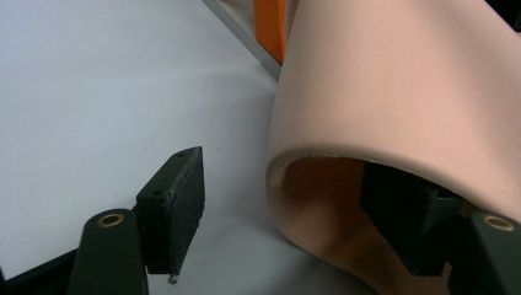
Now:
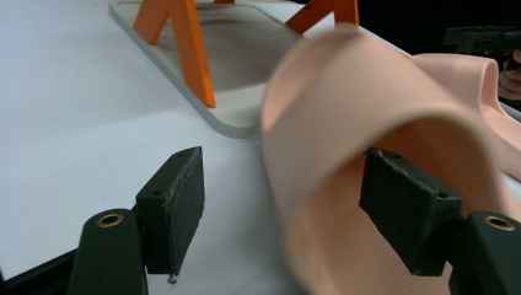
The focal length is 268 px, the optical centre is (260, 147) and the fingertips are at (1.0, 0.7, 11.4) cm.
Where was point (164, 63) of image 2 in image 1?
[232, 18]
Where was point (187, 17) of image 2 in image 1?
out of view
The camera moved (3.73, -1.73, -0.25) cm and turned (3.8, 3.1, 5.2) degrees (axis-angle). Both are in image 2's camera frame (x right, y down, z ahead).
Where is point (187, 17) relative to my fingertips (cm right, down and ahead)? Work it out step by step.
Same point in image 1: out of view, so can't triangulate
Depth ~ 19.5 cm
Right of the camera ~ -5.4 cm
Down from the camera ~ -9.6 cm
Offset = (right, down, depth) - fingertips = (-5.4, -9.6, 19.5) - (1.0, 0.7, 11.4) = (-6.4, -10.3, 8.1) cm
Would the fingertips close on that exact spot? no
